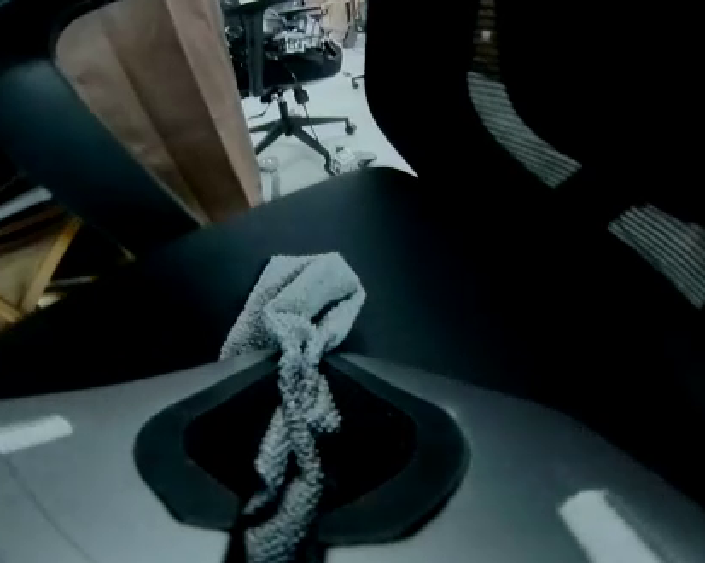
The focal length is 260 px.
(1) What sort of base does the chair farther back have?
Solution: A black star-shaped base with casters
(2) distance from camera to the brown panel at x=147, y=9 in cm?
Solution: 15.9 cm
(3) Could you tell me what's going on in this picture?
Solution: A twisted grey cloth hangs in front of a robot's wrist camera above a black chair seat, with another office chair in the background.
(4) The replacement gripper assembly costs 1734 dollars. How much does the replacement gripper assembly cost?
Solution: 1734 dollars
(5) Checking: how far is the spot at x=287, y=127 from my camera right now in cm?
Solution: 109.5 cm
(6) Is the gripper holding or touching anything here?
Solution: It appears to be holding a twisted, fuzzy grey cloth.
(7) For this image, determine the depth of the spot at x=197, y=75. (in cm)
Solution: 26.8 cm
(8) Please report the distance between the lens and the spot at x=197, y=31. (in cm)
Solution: 25.0 cm
